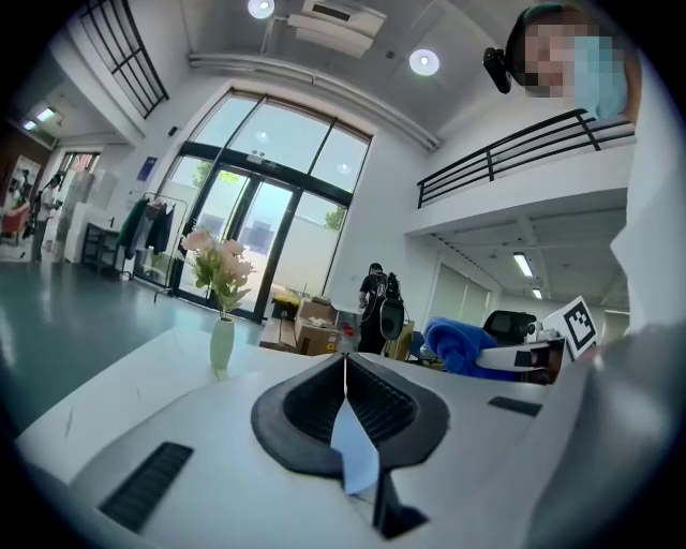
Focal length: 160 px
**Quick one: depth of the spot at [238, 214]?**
about 2.29 m

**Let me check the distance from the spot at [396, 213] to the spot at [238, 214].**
about 2.83 m

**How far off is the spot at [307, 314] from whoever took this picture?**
about 2.10 m

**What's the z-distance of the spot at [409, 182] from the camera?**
about 3.08 m

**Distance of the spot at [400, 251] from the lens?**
about 2.99 m

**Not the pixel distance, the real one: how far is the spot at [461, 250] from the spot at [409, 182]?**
about 1.99 m

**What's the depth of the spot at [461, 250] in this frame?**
about 3.36 m

